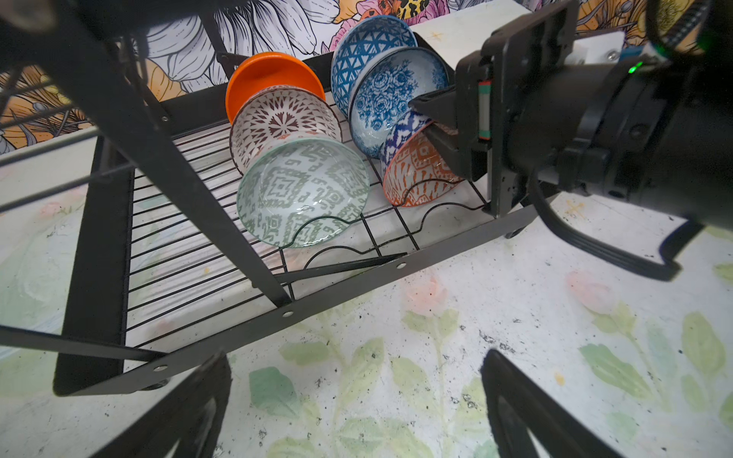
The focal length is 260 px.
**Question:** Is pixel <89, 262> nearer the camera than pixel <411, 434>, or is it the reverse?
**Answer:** Pixel <411, 434> is the nearer one.

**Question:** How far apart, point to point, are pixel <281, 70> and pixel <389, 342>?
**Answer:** About 301 mm apart.

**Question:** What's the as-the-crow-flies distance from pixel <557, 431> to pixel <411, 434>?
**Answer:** It comes to 179 mm.

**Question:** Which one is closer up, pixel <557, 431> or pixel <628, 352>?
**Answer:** Pixel <557, 431> is in front.

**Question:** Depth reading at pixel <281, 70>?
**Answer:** That's 302 mm.

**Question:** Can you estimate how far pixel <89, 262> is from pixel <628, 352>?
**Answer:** Best guess: 494 mm.

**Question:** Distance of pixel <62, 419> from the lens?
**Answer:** The camera is 221 mm from pixel <62, 419>.

